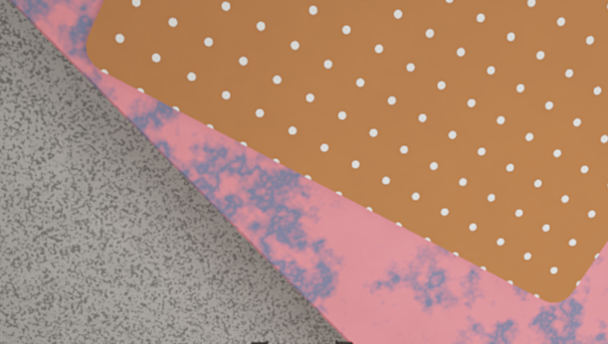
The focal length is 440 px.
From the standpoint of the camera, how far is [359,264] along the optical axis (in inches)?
11.86

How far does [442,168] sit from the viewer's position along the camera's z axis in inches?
11.38

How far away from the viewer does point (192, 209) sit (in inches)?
41.96

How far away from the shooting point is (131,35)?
0.261 metres

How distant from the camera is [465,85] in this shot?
0.280m

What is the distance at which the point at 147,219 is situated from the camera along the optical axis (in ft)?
3.488

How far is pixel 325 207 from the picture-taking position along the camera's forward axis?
29.2 centimetres

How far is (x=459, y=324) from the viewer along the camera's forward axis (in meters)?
0.315

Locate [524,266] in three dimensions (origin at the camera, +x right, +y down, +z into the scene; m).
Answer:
(0.153, 0.066, 0.306)

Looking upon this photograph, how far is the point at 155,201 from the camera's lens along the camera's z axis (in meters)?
1.056

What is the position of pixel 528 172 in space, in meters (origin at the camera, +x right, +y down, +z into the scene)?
(0.148, 0.001, 0.294)

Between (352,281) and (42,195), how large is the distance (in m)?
0.976

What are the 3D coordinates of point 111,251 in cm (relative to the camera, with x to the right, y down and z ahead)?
(-46.5, 19.2, 107.2)
